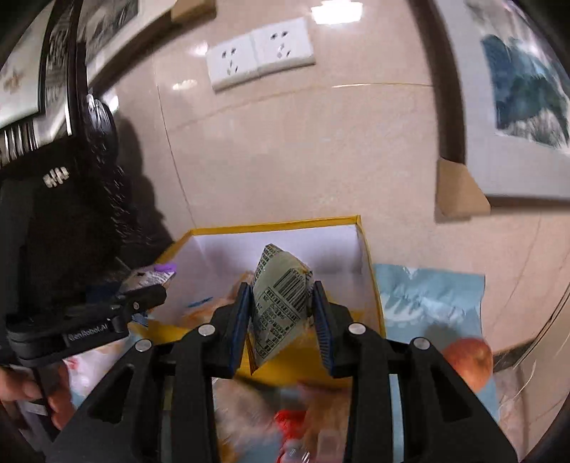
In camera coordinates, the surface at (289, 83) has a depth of 270 mm.
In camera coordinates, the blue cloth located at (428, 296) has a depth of 279 mm.
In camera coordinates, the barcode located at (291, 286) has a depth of 114 mm.
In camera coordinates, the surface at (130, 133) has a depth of 374 mm.
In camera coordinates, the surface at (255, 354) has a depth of 111 mm.
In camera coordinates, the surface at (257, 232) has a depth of 380 mm.
